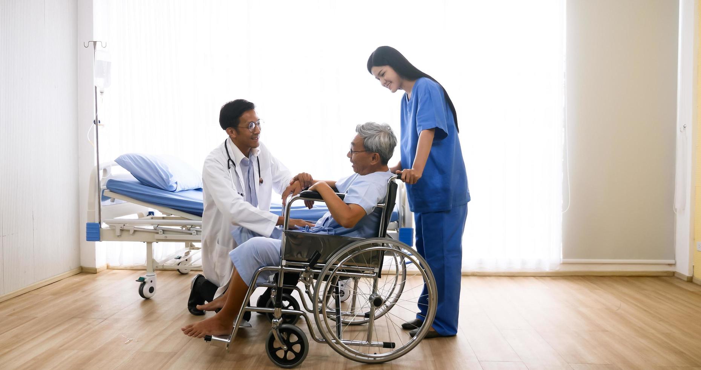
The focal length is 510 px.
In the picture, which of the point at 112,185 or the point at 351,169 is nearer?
the point at 112,185

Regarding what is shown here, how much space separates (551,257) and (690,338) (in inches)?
52.8

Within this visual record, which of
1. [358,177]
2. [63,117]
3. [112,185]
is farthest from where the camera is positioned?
[63,117]

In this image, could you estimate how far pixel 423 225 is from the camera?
228cm

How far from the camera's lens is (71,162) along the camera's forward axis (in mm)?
3492

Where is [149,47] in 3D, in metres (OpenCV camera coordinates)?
(-1.40, -0.96, 3.55)

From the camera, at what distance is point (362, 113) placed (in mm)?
3576

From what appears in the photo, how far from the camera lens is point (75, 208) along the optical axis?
11.6ft

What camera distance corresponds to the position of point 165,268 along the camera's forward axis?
292 centimetres

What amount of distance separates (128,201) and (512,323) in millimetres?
2063

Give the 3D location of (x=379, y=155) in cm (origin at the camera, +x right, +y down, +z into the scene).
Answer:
(12, -11, 201)

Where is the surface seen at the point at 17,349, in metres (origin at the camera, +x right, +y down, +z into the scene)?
(-1.34, 0.66, 2.06)

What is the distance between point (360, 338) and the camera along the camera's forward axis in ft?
7.37

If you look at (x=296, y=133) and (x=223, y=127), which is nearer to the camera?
(x=223, y=127)

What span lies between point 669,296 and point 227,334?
2.57 meters

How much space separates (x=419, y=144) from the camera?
82.5 inches

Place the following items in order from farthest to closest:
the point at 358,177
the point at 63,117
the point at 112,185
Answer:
the point at 63,117 > the point at 112,185 > the point at 358,177

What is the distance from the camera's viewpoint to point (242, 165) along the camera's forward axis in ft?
7.95

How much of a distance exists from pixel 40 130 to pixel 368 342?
2.53m

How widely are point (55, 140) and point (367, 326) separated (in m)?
2.39

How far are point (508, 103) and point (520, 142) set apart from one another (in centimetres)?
28

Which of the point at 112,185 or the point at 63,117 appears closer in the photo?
the point at 112,185

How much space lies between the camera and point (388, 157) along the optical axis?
2.04 metres
